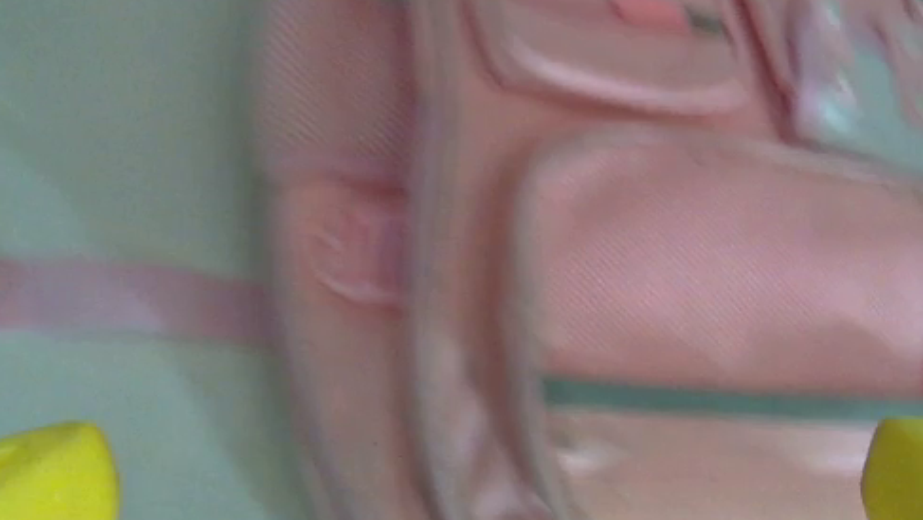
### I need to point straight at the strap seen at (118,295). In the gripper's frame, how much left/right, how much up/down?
Left by 136 mm; down by 87 mm.

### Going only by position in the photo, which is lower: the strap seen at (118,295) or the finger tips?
The finger tips.

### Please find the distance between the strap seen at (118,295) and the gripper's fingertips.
224 mm.

